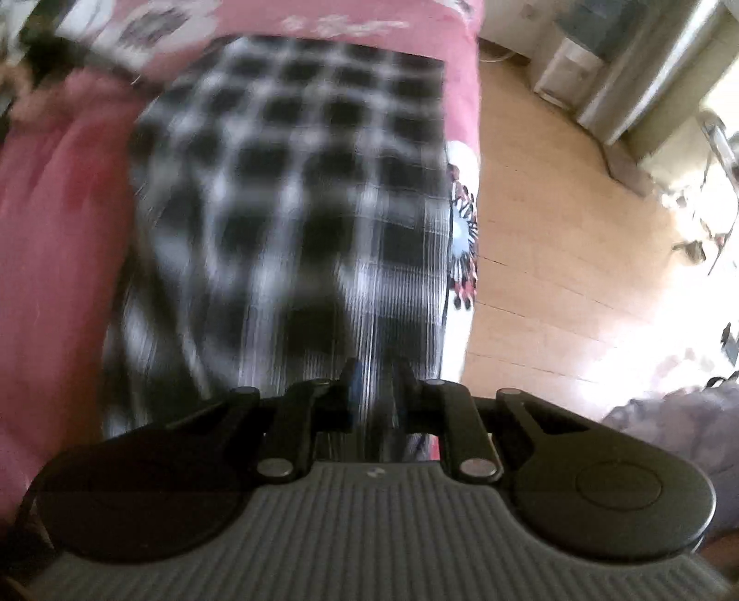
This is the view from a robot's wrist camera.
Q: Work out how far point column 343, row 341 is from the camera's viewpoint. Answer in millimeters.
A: approximately 198mm
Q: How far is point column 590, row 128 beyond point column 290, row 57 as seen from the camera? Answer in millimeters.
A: approximately 974mm
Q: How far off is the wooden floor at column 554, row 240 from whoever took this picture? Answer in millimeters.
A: approximately 1002mm
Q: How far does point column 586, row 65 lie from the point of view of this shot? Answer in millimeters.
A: approximately 1086mm
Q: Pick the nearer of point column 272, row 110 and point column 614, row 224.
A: point column 272, row 110
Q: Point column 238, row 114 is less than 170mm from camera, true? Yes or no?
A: no
